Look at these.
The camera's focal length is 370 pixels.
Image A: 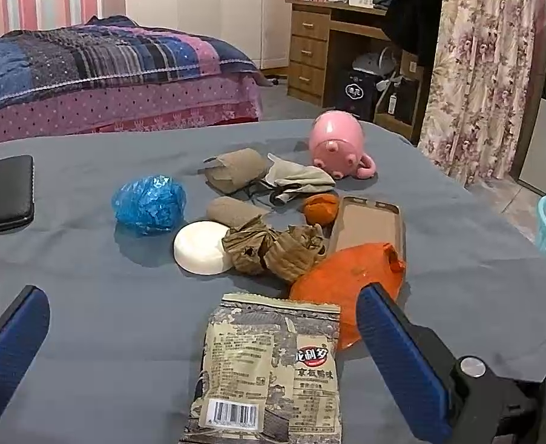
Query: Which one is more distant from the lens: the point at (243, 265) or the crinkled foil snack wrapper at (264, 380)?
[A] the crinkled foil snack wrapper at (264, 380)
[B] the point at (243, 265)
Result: B
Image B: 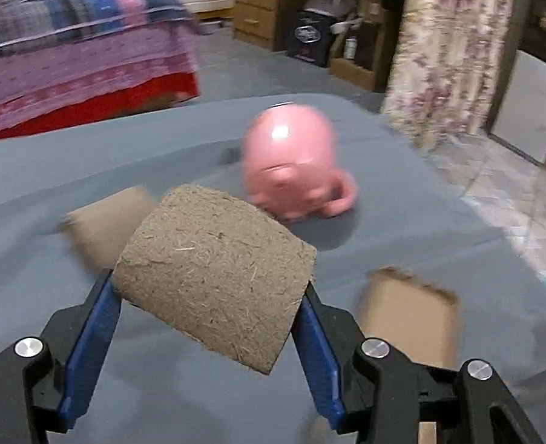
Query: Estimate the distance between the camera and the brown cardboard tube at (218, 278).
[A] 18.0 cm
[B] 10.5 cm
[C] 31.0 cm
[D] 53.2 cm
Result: B
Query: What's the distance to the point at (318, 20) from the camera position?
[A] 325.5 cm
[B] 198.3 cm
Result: B
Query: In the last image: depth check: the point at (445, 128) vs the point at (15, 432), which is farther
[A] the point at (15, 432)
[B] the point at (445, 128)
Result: B
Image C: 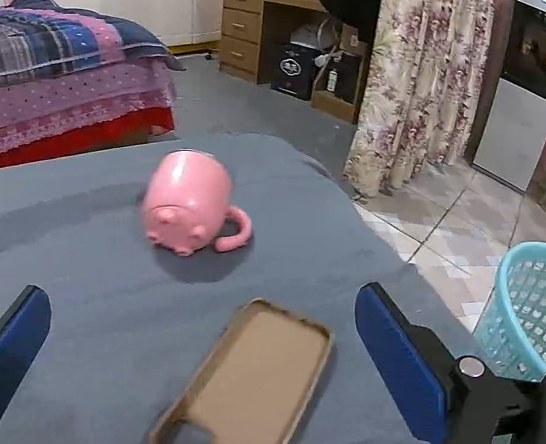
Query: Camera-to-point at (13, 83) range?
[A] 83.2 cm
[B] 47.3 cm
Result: A
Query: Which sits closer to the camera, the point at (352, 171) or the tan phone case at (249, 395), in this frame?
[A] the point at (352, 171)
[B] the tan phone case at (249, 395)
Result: B
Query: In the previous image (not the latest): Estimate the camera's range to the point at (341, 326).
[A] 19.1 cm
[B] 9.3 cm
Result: B
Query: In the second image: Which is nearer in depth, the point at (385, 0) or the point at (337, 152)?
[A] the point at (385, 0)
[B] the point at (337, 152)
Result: B
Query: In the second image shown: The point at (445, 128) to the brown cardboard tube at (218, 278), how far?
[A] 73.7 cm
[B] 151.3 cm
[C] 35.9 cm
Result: B
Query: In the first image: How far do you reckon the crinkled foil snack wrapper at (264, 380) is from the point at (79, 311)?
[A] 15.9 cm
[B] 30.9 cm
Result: A
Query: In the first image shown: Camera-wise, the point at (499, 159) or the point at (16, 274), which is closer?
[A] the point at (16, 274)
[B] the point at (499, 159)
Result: A
